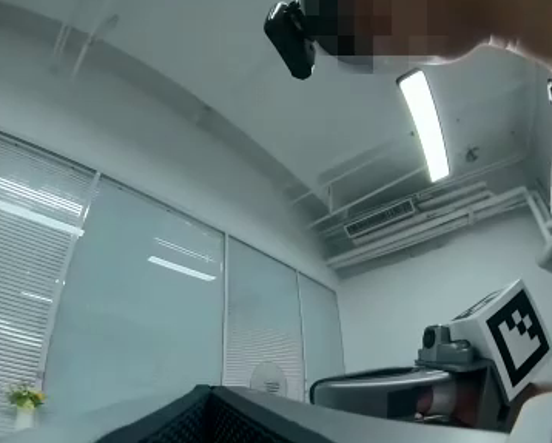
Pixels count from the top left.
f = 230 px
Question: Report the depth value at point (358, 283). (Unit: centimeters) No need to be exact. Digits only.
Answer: 343

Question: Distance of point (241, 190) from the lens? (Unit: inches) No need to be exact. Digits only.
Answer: 98

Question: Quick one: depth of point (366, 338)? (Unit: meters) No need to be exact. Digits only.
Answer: 2.89

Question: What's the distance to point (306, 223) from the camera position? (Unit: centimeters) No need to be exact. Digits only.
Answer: 351

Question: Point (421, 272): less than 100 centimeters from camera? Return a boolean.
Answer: false

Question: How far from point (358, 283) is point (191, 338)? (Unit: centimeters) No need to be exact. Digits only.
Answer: 279

